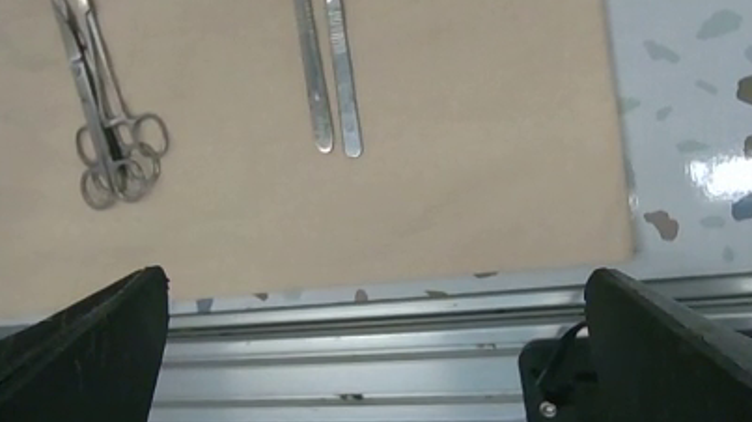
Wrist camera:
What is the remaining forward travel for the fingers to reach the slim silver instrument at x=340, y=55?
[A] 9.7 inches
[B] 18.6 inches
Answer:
[A] 9.7 inches
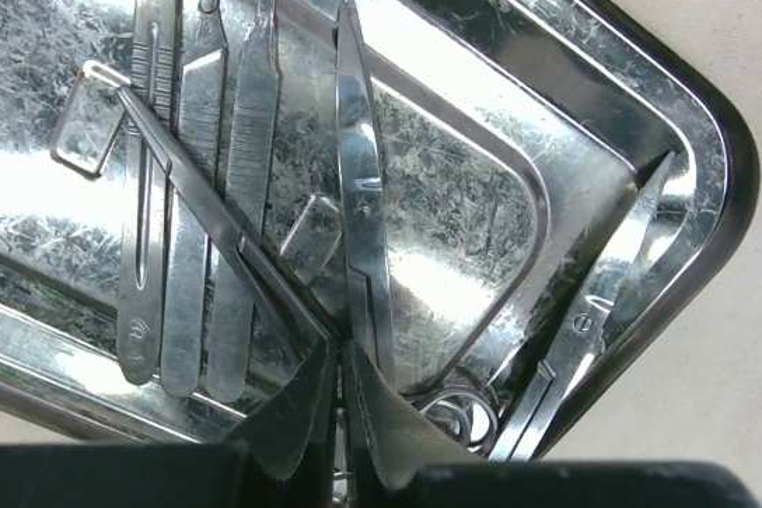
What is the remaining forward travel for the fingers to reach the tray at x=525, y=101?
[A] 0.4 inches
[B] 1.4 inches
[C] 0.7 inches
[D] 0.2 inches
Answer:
[B] 1.4 inches
